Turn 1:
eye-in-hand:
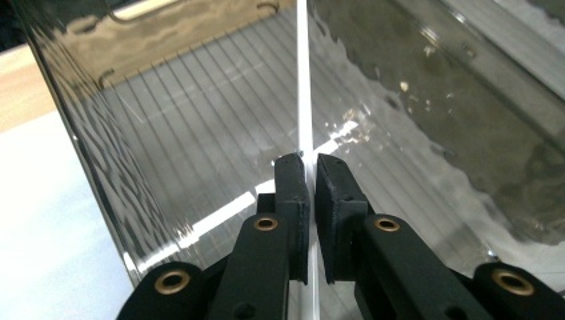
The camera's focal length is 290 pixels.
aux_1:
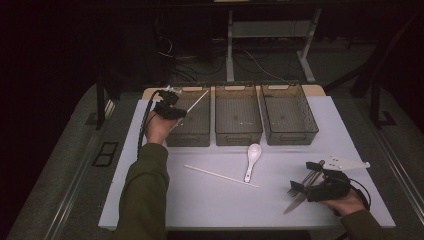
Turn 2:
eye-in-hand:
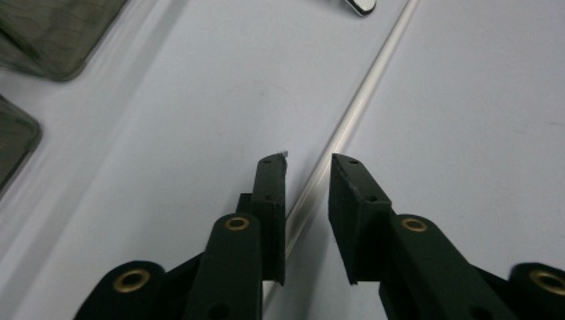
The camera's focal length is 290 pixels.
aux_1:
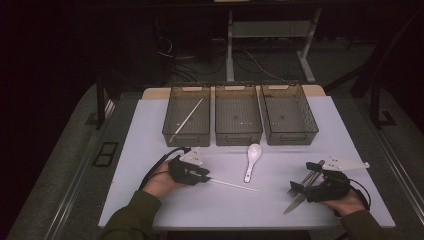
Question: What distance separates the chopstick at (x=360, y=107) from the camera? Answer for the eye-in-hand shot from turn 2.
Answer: 14.1 cm

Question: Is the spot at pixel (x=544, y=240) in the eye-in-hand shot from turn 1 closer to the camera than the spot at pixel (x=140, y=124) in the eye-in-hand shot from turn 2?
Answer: no

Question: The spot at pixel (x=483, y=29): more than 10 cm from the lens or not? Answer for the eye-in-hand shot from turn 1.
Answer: yes

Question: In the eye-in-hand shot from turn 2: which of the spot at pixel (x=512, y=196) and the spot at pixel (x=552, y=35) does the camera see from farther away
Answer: the spot at pixel (x=552, y=35)

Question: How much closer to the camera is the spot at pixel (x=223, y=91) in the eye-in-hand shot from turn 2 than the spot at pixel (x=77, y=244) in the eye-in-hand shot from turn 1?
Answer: 2.4 cm

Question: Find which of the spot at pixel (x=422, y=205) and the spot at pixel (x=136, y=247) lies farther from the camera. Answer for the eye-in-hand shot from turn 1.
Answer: the spot at pixel (x=422, y=205)

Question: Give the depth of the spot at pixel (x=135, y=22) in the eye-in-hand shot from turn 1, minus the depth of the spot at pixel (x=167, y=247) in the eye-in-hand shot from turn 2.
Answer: 8.6 cm

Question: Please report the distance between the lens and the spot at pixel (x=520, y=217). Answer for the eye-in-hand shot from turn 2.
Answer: 12.1 cm

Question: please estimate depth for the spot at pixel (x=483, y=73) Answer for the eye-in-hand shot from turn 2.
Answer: 15.0 cm

